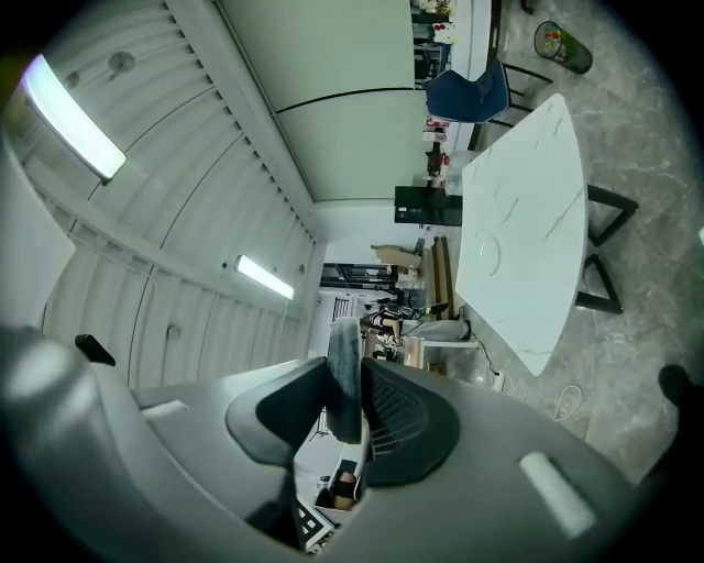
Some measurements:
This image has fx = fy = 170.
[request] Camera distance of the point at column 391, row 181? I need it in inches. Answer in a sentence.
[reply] The distance between the lens and the point at column 391, row 181 is 101.0 inches.
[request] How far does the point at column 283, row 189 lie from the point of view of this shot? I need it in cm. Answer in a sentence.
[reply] The point at column 283, row 189 has a depth from the camera of 262.6 centimeters.
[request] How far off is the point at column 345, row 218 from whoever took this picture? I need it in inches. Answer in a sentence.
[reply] Measured from the camera, the point at column 345, row 218 is 133.1 inches away.
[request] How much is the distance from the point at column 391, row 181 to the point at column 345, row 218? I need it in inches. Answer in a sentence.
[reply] The segment joining the point at column 391, row 181 and the point at column 345, row 218 has a length of 46.8 inches.
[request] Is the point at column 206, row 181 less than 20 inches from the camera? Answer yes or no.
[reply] no
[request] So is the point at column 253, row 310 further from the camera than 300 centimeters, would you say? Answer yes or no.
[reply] no
